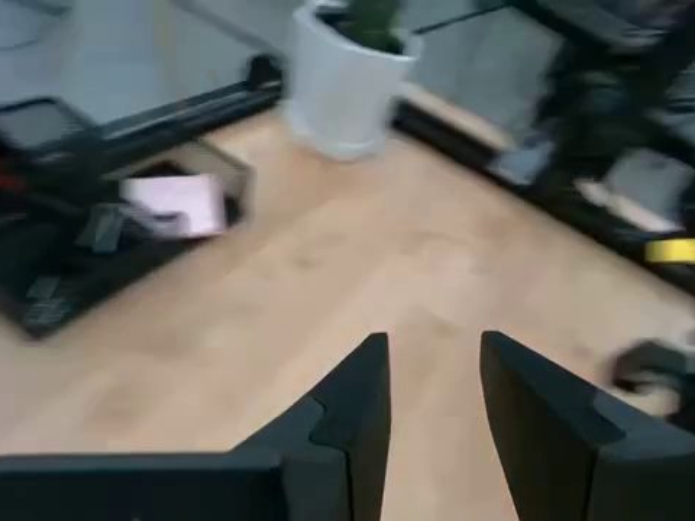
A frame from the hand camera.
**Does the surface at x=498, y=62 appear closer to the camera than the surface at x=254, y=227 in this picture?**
nope

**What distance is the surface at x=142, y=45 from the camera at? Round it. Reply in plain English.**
Looking through the camera, the surface at x=142, y=45 is about 2.5 m away.

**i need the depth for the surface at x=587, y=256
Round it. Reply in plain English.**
The distance from the camera to the surface at x=587, y=256 is 0.6 m.

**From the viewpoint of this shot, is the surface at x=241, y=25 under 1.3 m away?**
nope

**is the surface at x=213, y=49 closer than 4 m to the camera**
yep

